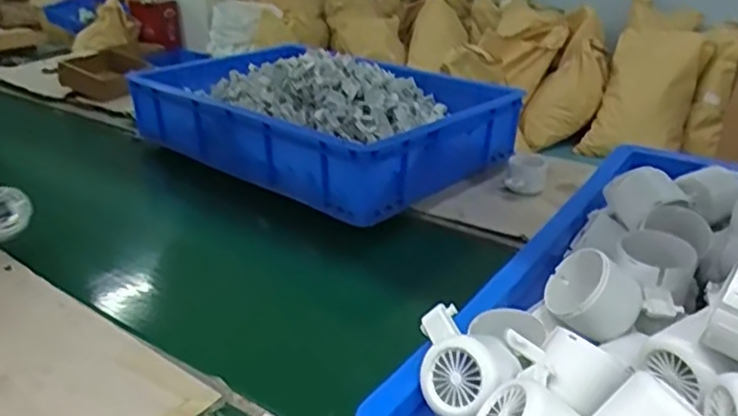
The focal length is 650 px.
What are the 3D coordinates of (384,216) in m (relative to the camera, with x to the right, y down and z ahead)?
(0.020, 0.011, 0.886)

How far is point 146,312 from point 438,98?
107.6cm

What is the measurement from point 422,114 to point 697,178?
0.52 metres

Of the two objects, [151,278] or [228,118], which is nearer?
[228,118]

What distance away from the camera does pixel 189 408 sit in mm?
585

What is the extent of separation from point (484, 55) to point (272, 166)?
1.93m

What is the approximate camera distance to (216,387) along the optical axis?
2.008ft

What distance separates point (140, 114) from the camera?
105.8cm

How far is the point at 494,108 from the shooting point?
101.4 cm

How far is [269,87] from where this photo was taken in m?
1.06

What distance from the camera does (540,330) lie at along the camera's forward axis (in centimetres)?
49.2

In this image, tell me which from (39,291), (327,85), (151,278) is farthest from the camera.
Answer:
(151,278)

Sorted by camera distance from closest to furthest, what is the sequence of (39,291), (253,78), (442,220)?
(39,291) → (442,220) → (253,78)

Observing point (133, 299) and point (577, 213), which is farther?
point (133, 299)

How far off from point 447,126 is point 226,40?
2107mm

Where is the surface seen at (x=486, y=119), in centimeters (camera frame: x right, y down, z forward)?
(18.1, -13.6, 100.7)

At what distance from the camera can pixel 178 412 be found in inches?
22.79

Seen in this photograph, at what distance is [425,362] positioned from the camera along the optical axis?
440 mm

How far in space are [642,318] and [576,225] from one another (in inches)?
7.39

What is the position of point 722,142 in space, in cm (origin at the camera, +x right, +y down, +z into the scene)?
(137.1, -25.2, 252.9)

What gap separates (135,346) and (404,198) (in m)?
0.41

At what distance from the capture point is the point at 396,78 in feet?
3.62

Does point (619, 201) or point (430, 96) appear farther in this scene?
point (430, 96)
